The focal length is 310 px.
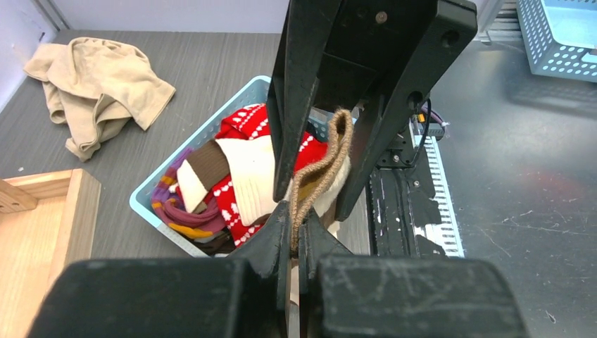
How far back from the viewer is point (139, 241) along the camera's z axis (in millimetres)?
458

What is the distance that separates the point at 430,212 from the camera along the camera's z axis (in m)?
0.477

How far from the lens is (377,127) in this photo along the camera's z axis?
0.163 m

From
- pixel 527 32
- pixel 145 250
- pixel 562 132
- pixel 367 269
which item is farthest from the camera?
pixel 527 32

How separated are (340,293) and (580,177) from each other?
0.673 m

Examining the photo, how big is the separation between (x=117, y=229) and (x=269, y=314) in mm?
500

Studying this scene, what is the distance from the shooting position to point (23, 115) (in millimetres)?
588

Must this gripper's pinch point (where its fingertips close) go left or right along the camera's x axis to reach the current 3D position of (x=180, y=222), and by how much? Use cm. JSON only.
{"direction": "left", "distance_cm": 15.2}

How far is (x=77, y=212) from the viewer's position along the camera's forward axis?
434 mm

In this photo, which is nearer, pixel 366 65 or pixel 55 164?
pixel 366 65

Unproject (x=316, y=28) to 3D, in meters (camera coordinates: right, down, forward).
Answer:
(0.008, -0.066, 0.140)

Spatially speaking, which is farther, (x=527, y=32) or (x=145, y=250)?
(x=527, y=32)

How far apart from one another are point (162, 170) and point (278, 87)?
0.305 m

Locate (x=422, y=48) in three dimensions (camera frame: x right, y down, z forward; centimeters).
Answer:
(5.8, -5.8, 14.2)

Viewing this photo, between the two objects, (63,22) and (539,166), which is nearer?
(539,166)

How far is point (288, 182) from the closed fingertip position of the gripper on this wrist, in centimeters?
2.3

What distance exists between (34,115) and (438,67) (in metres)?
0.737

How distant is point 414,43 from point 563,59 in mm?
655

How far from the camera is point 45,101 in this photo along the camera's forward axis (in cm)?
60.9

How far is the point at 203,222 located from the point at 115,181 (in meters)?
0.227

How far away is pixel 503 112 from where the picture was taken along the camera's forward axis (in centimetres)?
58.7

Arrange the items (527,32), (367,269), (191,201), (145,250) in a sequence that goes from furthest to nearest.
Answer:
(527,32) > (145,250) > (191,201) > (367,269)

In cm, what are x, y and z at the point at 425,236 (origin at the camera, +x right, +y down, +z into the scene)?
(19.3, 9.9, 45.9)

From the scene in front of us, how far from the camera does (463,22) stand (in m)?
0.133

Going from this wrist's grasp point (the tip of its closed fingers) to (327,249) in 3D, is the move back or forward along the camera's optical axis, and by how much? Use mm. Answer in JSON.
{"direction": "back", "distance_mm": 64}

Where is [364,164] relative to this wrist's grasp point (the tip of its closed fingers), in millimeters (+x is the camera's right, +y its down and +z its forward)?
(39, -21, 18)

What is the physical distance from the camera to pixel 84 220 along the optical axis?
44.8 cm
